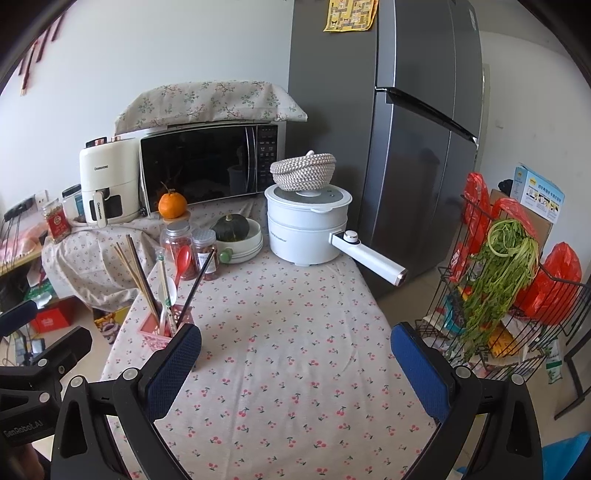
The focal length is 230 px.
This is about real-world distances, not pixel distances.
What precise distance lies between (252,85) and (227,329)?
26.76 inches

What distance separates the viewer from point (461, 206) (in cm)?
101.3

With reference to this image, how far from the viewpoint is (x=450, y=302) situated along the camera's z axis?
0.43m

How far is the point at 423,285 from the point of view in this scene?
3.457 feet

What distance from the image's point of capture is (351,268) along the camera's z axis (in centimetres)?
62.7

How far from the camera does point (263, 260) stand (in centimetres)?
64.1

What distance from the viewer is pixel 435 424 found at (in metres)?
0.25

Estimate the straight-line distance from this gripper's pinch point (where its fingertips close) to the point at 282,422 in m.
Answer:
0.26

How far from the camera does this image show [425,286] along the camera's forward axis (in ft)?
3.45

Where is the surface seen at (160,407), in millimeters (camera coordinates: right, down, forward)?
(-53, 58, 63)

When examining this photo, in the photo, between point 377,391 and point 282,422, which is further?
point 377,391

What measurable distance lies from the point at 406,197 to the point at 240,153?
0.57 m

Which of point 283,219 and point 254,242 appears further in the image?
point 254,242

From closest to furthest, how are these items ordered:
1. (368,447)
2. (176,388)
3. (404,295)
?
(176,388), (368,447), (404,295)

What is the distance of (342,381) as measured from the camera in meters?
0.34

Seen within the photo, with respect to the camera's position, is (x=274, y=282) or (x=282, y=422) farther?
(x=274, y=282)

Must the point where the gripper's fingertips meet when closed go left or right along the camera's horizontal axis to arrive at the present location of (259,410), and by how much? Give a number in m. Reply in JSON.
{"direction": "left", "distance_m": 0.059}

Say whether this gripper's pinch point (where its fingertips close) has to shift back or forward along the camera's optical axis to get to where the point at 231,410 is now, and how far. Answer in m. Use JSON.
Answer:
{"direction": "forward", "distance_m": 0.159}

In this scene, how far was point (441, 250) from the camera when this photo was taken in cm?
111.3

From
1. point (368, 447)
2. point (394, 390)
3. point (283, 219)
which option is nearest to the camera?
point (368, 447)

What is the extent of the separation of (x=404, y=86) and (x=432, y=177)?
384 millimetres

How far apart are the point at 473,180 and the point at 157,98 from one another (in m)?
0.80

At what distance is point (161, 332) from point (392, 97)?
0.77 metres

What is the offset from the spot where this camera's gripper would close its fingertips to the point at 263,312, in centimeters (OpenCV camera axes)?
(-7.3, 7.8, 35.1)

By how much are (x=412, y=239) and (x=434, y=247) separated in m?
0.31

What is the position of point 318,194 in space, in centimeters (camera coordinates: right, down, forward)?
(5.6, -17.4, 59.1)

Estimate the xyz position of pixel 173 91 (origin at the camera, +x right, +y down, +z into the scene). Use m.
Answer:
(-0.345, -0.472, 0.434)
